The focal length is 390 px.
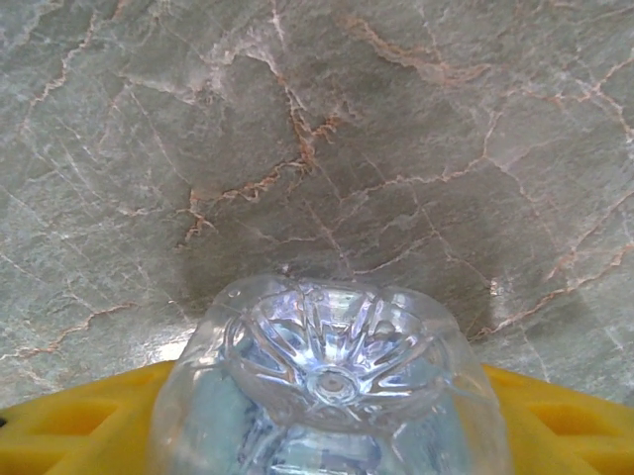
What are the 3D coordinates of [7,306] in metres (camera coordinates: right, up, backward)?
(-0.086, -0.020, -0.105)

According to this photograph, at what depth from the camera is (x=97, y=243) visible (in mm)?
98

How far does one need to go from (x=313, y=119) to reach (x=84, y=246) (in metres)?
0.067

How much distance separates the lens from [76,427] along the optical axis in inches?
2.75

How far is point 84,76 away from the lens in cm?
8.4

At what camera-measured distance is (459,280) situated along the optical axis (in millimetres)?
96

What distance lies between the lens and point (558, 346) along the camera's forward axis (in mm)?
101

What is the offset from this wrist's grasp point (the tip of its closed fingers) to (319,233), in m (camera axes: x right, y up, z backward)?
(-0.001, 0.035, 0.000)

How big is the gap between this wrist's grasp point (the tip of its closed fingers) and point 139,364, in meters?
0.055

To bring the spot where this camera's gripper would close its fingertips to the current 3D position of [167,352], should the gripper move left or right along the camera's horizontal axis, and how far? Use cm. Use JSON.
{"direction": "left", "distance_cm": 4.3}

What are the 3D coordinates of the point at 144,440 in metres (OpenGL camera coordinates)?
(-0.032, -0.037, -0.069)

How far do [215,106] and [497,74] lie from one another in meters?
0.060

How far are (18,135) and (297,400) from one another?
8.7 centimetres

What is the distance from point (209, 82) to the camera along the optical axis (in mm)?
83

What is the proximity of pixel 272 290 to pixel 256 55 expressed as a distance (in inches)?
2.05

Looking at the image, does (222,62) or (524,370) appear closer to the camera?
(222,62)

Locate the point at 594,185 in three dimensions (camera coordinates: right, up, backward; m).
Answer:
(0.062, 0.011, -0.086)

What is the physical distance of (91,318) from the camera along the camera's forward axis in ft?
0.346

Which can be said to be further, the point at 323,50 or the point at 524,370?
the point at 524,370

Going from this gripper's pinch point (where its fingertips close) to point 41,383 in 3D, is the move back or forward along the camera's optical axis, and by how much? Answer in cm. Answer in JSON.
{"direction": "forward", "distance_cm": 2.1}

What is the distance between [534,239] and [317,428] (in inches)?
2.59

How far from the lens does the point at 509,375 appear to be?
0.268 ft

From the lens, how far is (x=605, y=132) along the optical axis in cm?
8.2

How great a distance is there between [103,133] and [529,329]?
115mm
